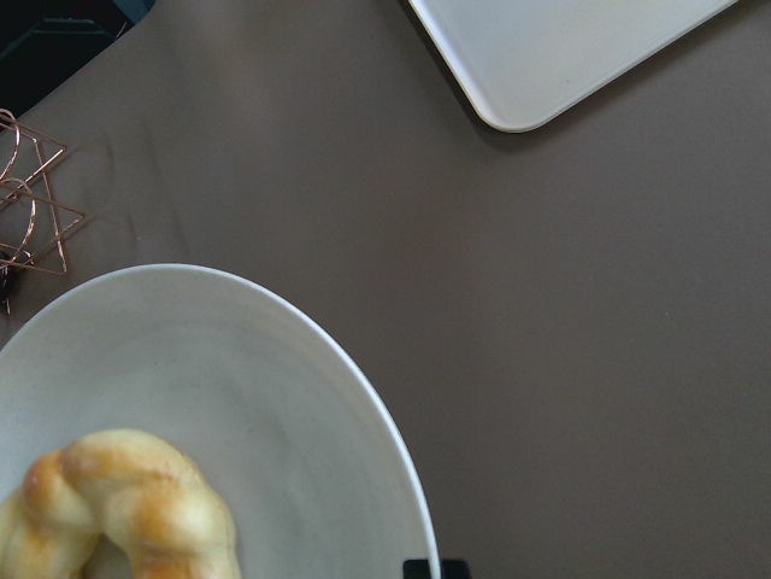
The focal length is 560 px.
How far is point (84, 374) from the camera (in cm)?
20.6
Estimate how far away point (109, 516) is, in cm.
18.5
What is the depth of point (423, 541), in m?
0.154
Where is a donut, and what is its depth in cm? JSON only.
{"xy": [122, 485], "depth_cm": 18.5}
